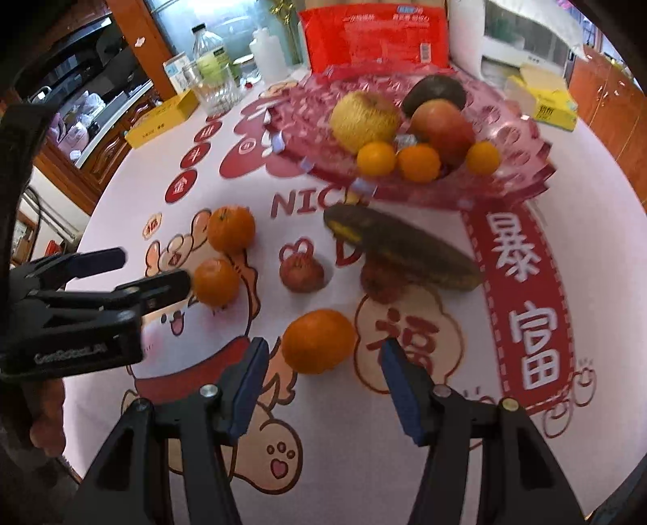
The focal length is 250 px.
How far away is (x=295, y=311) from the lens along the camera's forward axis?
18.3 cm

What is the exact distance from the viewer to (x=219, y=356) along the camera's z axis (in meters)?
0.18

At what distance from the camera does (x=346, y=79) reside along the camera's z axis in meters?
0.23

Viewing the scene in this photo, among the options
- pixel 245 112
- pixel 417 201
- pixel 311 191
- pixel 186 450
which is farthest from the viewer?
pixel 245 112

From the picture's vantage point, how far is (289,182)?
0.24 meters

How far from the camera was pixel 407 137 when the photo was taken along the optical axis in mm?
237

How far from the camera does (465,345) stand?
152 millimetres

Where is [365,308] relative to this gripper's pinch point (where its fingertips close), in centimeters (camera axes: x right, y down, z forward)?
(2.8, -1.5, 4.6)

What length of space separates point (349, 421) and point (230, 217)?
0.586 ft

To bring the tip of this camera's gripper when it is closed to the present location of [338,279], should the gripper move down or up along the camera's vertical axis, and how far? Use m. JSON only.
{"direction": "up", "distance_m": 0.035}

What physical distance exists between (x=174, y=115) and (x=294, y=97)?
0.36m

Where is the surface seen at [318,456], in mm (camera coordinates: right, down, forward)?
(-4, 124, 138)

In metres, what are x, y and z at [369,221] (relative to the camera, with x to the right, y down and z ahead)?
(0.027, -0.034, 0.144)

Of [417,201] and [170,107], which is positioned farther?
[170,107]

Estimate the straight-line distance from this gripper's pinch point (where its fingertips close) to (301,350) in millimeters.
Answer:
17

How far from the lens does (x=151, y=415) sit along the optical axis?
0.06m

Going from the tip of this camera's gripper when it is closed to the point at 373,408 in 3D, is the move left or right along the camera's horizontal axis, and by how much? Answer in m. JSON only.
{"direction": "right", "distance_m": 0.032}

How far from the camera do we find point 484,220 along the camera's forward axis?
18.7 cm

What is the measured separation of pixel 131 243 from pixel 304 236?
0.25 meters

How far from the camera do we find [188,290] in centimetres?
12.9

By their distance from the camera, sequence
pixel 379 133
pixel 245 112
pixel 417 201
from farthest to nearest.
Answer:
pixel 245 112, pixel 379 133, pixel 417 201

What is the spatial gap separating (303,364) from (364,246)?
79 millimetres

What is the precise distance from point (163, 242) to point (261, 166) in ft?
0.48

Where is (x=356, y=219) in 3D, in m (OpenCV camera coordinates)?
(0.019, -0.036, 0.149)

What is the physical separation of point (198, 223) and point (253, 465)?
23.9 cm

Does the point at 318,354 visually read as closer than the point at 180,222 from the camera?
Yes

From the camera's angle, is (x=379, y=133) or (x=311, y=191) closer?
(x=379, y=133)
